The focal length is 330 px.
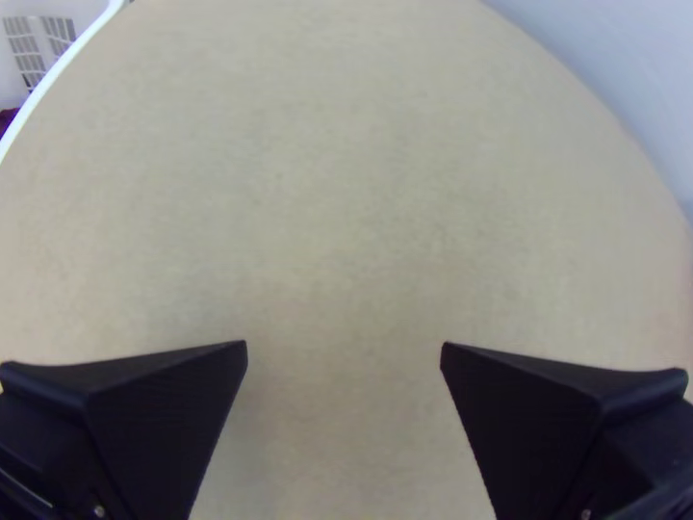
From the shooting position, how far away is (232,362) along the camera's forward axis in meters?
0.096

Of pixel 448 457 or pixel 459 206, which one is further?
pixel 459 206

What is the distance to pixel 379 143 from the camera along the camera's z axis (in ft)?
0.659

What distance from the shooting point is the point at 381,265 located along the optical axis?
0.602ft

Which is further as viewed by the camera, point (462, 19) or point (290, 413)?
point (462, 19)

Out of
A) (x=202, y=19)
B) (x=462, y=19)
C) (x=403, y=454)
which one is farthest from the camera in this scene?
(x=462, y=19)

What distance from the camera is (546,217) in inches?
9.26

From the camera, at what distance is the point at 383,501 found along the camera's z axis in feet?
0.506

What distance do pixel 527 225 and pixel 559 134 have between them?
140 mm

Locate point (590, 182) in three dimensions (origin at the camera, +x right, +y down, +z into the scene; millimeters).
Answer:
(257, -83, 274)

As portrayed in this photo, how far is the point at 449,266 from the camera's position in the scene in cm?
19.6

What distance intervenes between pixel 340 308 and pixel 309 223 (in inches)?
1.88

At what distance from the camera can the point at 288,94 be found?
191 mm

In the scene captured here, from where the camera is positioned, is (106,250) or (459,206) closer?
(106,250)

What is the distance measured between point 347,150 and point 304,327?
0.107 m

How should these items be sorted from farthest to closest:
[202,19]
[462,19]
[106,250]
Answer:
[462,19] → [202,19] → [106,250]

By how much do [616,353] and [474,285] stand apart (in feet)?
0.681

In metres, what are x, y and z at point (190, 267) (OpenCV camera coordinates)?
(-0.078, 0.003, 0.154)

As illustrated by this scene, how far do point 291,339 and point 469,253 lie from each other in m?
0.122

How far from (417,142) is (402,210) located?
0.176 feet

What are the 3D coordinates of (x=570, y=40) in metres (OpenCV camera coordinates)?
(0.315, -0.310, 0.310)

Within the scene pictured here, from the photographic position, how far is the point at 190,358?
0.072m

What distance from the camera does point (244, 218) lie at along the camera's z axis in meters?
0.167
